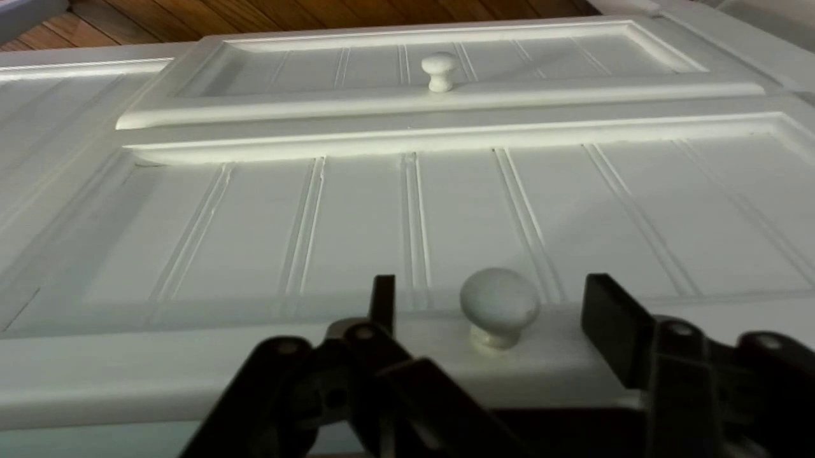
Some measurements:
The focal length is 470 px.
I'd like to know the width of the round knob. Report lengths in meters.
Answer:
0.026
So which is further, the round knob or the drawer?
Answer:
drawer
